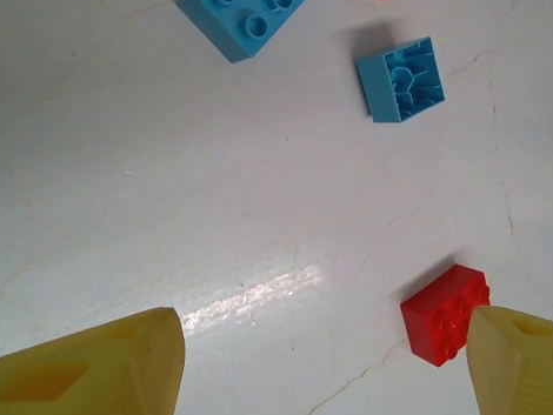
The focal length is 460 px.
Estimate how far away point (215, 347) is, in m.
0.189
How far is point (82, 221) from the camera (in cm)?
15.9
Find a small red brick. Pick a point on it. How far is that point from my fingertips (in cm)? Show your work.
Where the fingertips would meet: at (324, 331), depth ≈ 9.4 cm
Small red brick: at (445, 315), depth ≈ 23.8 cm
Forward = object depth − fingertip depth = 23.8 − 9.4 = 14.4 cm
Right of the fingertips ≈ 6.5 cm
Down from the fingertips ≈ 4.6 cm
Distance = √(forward² + right² + down²) = √(14.4² + 6.5² + 4.6²) = 16.5 cm
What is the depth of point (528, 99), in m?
0.300
